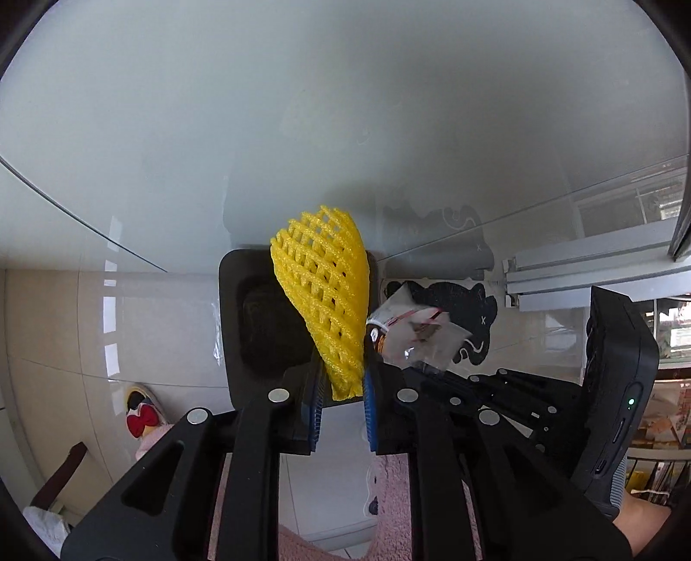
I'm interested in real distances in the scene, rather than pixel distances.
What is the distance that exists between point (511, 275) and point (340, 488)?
1014mm

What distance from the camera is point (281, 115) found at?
0.288 ft

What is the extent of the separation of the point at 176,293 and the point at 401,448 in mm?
648

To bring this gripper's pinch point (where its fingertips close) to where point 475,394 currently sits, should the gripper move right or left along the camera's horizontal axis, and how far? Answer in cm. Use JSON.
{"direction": "right", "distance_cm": 8.6}

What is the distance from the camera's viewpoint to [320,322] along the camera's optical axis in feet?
0.333

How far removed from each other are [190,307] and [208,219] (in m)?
0.458

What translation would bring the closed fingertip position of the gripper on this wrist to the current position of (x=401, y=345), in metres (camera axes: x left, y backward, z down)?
(-0.033, -0.020, 0.005)

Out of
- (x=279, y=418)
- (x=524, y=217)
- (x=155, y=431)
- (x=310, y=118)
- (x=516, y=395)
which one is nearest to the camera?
(x=279, y=418)

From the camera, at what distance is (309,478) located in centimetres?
61.1

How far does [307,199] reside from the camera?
177 millimetres

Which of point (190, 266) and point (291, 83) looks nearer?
point (291, 83)

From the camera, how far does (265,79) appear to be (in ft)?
0.219

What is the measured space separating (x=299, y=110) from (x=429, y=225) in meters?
0.185

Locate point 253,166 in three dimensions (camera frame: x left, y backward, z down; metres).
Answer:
(0.049, -0.127, -0.060)

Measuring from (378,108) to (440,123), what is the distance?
0.092 feet

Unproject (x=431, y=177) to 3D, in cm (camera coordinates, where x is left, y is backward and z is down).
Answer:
(-5.1, -14.3, -6.0)

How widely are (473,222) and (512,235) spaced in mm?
98

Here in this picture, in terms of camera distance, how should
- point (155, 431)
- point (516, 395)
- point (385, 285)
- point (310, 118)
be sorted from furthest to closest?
point (385, 285), point (155, 431), point (516, 395), point (310, 118)

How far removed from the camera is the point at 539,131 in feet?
0.271

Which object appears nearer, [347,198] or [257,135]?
[257,135]

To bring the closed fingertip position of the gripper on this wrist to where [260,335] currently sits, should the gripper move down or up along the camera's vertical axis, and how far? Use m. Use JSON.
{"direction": "down", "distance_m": 0.032}

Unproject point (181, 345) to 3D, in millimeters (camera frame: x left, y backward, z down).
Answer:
(398, -540, 163)

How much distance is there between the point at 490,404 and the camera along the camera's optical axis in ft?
0.463

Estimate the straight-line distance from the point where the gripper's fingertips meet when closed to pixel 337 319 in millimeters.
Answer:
37

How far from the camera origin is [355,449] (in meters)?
0.675

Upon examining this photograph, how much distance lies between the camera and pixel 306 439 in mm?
62

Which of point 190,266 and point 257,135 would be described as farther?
point 190,266
